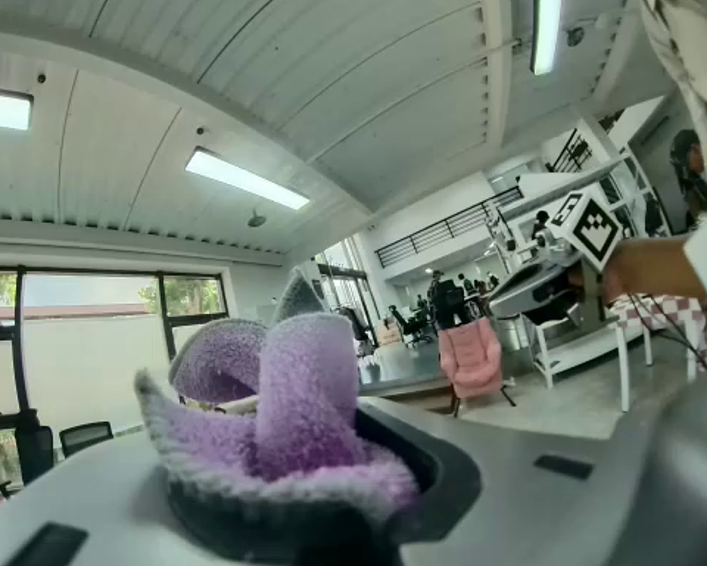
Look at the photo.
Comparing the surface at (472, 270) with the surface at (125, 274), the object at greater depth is the surface at (472, 270).
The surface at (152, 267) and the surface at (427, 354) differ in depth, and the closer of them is the surface at (152, 267).
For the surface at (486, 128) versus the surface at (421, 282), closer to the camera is the surface at (486, 128).
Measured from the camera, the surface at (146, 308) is 6.7ft away.
